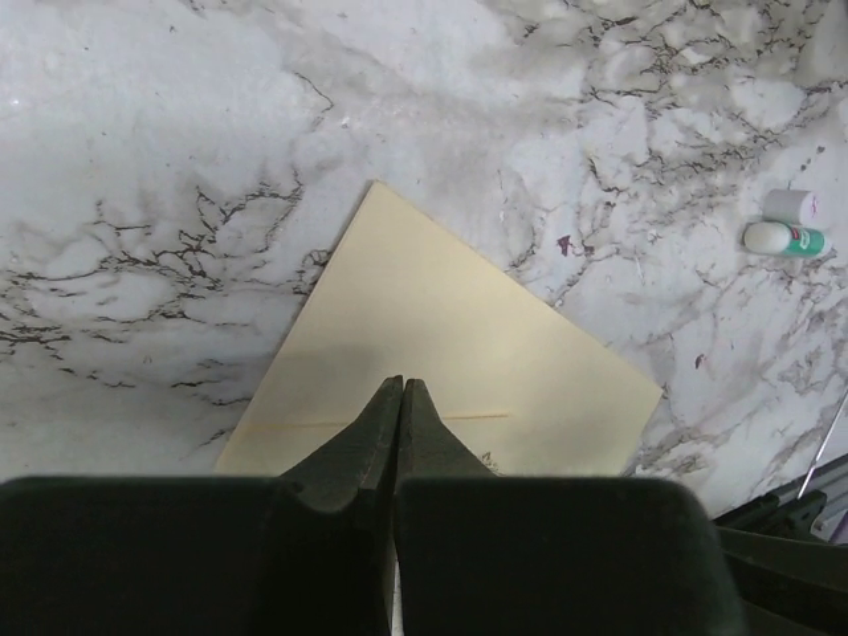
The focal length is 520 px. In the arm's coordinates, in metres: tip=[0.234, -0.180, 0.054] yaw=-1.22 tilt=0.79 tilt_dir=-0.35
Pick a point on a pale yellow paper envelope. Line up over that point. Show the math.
Pale yellow paper envelope: at (404, 304)
Spot straight below the gripper: (342, 347)
Gap right in the image: about 0.026 m
Gap up in the image: about 0.012 m
Image right, in the arm's axes = (cos(yaw), sin(yaw)) = (cos(-1.22), sin(-1.22)) = (0.344, -0.939)
Image up, in the arm's axes = (-sin(yaw), cos(yaw)) = (0.939, 0.344)
Move = gap right * image right + gap up * image up = 0.026 * (0.344, -0.939) + 0.012 * (0.939, 0.344) = (0.020, -0.020) m
New position = tip + move = (0.234, -0.180) + (0.020, -0.020) = (0.254, -0.200) m
Length of the move = sqrt(0.020^2 + (-0.020)^2) = 0.028 m
Lined up already (within 0.02 m)? 0.028 >= 0.02, so no
